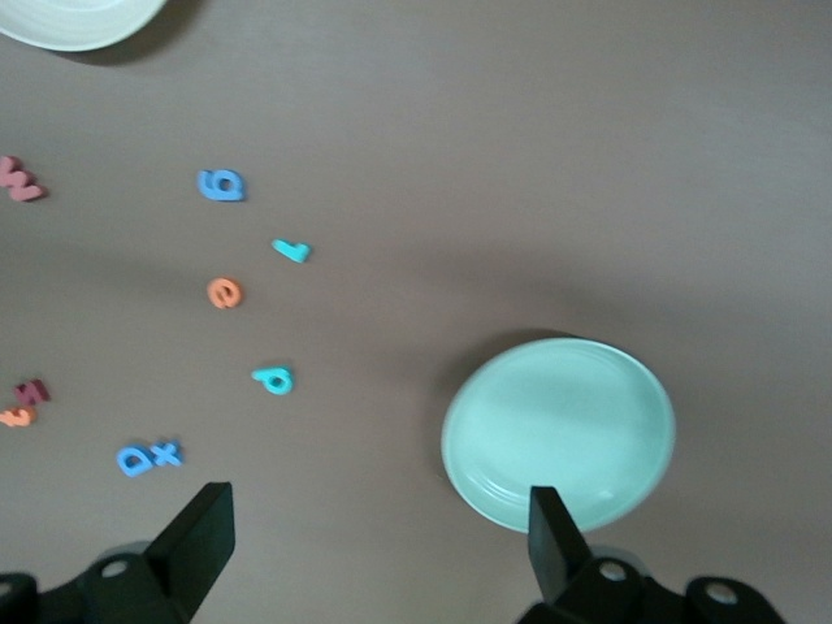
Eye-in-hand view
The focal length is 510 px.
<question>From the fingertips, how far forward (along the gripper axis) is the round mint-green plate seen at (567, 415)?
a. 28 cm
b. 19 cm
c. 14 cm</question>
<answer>a. 28 cm</answer>
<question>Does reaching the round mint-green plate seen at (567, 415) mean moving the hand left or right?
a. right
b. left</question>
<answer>a. right</answer>
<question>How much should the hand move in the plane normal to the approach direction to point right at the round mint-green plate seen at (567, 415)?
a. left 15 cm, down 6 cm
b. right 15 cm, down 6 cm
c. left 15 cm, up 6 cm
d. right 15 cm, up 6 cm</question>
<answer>b. right 15 cm, down 6 cm</answer>
